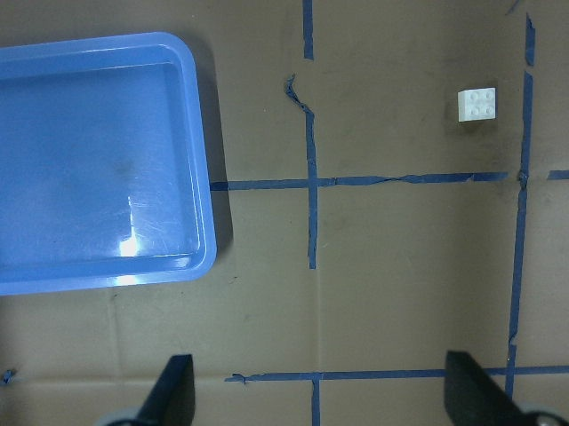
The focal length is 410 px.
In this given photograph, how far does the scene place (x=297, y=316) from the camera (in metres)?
0.497

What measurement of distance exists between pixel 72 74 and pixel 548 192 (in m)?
0.548

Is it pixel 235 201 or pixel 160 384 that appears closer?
pixel 160 384

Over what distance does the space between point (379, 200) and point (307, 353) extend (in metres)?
0.206

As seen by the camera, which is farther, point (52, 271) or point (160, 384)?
point (52, 271)

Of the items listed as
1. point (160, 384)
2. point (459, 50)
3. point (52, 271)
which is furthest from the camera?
point (52, 271)

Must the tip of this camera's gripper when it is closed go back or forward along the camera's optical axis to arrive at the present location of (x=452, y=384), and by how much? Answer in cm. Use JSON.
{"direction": "back", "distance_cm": 2.1}

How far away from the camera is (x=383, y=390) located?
51.1 cm

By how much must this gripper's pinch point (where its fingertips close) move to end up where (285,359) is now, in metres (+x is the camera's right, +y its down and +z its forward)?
(-0.012, 0.123, 0.347)

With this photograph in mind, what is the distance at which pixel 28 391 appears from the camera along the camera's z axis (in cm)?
52.5

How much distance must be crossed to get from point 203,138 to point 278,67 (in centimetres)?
11.3

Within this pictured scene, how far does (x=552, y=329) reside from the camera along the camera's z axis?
1.619 feet

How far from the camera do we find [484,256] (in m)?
0.480

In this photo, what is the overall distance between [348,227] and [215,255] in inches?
6.09

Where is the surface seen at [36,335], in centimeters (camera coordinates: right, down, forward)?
(-31.0, 15.3, 51.2)

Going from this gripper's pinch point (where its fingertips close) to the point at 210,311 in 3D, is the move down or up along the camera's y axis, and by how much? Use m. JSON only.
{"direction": "down", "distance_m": 0.062}

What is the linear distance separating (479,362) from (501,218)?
179 millimetres

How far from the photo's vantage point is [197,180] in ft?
1.451

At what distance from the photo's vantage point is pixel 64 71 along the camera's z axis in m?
0.452

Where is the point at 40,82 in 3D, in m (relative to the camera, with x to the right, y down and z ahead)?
(-0.273, -0.146, 0.457)

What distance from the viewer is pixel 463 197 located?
1.538 feet

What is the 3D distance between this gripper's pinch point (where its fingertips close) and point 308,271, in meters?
0.328

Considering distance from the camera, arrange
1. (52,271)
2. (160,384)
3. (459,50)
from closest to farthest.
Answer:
(160,384), (459,50), (52,271)

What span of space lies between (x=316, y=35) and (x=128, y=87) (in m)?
0.214

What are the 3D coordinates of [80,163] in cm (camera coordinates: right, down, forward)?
(-23.5, -5.7, 47.2)

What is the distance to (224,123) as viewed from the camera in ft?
1.510

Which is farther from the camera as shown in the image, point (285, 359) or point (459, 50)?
point (285, 359)
